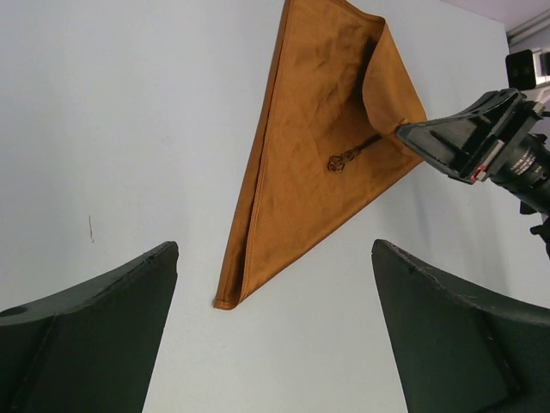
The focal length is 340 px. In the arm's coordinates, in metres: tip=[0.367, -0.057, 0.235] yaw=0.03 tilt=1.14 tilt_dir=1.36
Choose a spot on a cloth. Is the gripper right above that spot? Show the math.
Cloth: pixel (327, 152)
Where the gripper would land: (176, 264)
Offset right in the image ≈ 0.191 m
Offset up in the image ≈ 0.151 m
Image right, in the arm's axes = (cos(yaw), sin(yaw)) = (cos(0.03), sin(0.03)) = (1.000, 0.030)
Image up, in the arm's axes = (-sin(yaw), cos(yaw)) = (-0.030, 1.000)
Move = offset right × image right + offset up × image up = 0.191 × (1.000, 0.030) + 0.151 × (-0.030, 1.000) = (0.186, 0.157) m
New position = tip + move = (0.367, -0.057) + (0.186, 0.157) = (0.553, 0.100) m
Length of the move = √(0.186² + 0.157²) = 0.243 m
Lined up (within 0.02 m)? 0.243 ≥ 0.02, so no
